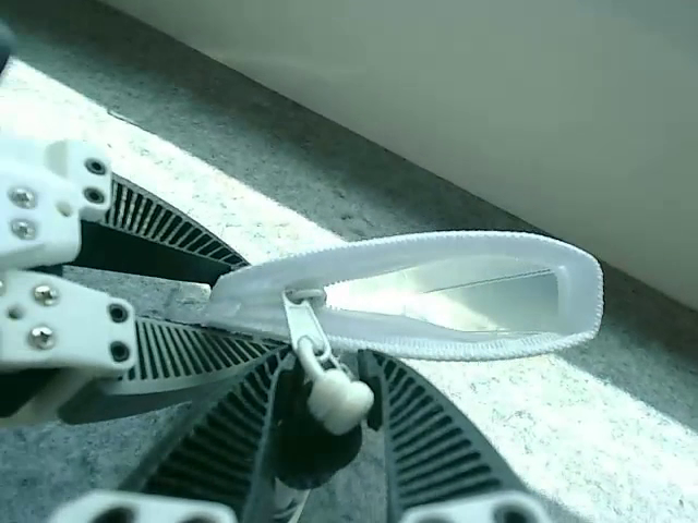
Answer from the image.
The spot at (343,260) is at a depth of 16 cm.
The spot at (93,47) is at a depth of 52 cm.
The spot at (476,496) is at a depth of 8 cm.
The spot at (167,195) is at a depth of 39 cm.
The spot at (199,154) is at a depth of 44 cm.
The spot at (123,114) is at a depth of 45 cm.
